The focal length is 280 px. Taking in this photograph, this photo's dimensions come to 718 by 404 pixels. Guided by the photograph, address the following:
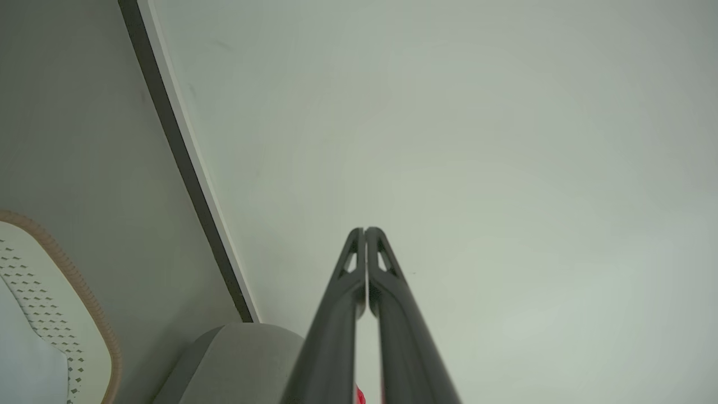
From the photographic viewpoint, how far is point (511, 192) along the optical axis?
2.202 feet

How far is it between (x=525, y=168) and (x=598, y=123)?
6.57 inches

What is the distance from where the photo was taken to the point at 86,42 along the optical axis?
0.46 m

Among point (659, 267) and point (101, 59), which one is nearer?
point (101, 59)

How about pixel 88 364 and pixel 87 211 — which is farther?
pixel 87 211

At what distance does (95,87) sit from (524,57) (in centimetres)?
81.5

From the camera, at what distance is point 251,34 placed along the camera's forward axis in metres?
0.53

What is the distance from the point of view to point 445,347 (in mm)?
1005

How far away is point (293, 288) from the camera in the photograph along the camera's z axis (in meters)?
0.89

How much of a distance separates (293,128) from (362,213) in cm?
27.2

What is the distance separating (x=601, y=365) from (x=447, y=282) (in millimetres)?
789

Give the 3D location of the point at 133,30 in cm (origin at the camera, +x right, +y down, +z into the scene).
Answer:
(-45.9, -37.6, 52.8)

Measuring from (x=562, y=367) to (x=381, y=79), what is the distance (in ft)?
4.10

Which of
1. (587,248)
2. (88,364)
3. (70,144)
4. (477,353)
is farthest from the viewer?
(477,353)

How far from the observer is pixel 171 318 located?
0.66 meters

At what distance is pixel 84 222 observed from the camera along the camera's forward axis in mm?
463

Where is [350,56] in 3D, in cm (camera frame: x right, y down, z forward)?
(-1.8, -31.5, 54.0)

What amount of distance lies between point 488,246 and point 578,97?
404mm

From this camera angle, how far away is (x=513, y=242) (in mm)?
745

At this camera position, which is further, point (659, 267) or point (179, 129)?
point (659, 267)

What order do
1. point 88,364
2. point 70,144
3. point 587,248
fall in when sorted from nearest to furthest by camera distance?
point 88,364
point 70,144
point 587,248

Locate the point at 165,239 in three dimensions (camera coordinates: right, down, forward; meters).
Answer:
(-0.469, 0.060, 0.650)

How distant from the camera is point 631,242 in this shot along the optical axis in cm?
71.0
